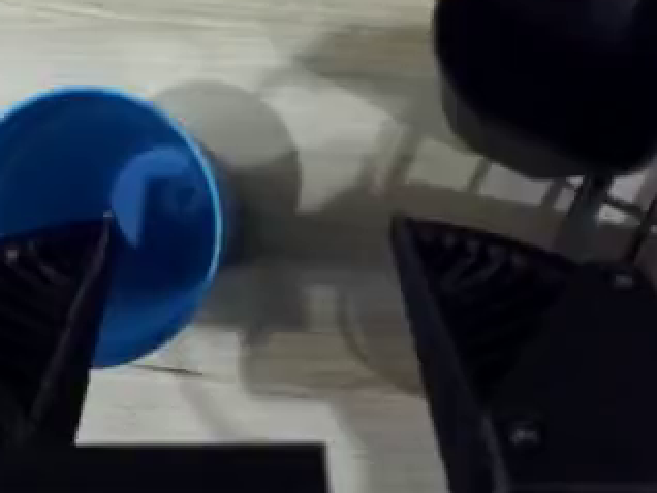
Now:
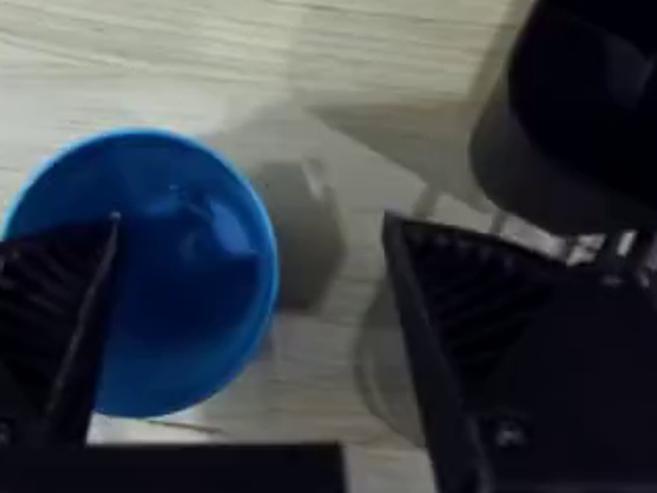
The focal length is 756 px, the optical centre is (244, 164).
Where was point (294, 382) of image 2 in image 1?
[277, 327]
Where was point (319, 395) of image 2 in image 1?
[302, 339]
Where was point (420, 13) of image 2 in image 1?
out of view
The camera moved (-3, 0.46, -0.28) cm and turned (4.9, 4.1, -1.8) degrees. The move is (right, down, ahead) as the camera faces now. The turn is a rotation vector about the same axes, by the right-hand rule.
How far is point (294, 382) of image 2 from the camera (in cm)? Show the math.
Same point in image 1: (277, 327)
Lens distortion: small
Corrected for the turn = (277, 327) rotated by (-4.9, -4.1, 1.8) degrees = (217, 396)
Shift in x = 217 − 294 = -77 px
Pixels from centre = 217 − 244 = -27 px
Depth = (focal length × move right − pixels from centre × move ahead) ÷ shift = (756 × (-3) − (-27) × (-0.28)) ÷ (-77) = (-2268 − 7.56) ÷ (-77) = -2275.56 ÷ (-77) = 29.6 cm
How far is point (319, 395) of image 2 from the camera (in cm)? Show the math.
Same point in image 1: (302, 339)
Lens distortion: small
Corrected for the turn = (302, 339) rotated by (-4.9, -4.1, 1.8) degrees = (242, 409)
Shift in x = 242 − 319 = -77 px
Pixels from centre = 242 − 244 = -2 px
Depth = (focal length × move right − pixels from centre × move ahead) ÷ shift = (756 × (-3) − (-2) × (-0.28)) ÷ (-77) = (-2268 − 0.56) ÷ (-77) = -2268.56 ÷ (-77) = 29.5 cm
